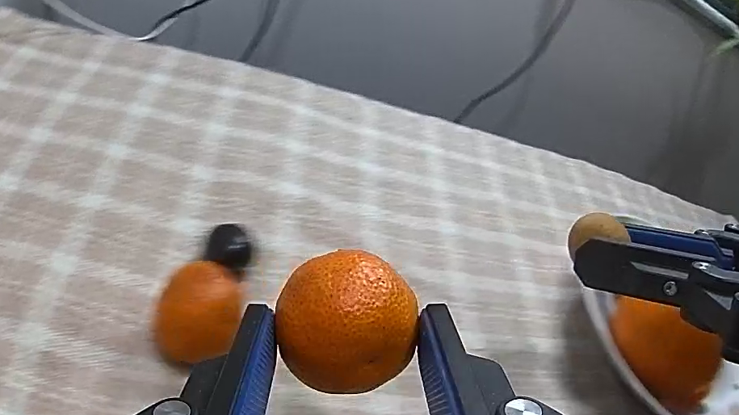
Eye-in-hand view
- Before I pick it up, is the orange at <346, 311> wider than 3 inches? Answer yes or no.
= no
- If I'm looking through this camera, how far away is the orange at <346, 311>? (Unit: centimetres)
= 10.6
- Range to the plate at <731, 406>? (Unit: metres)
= 0.220
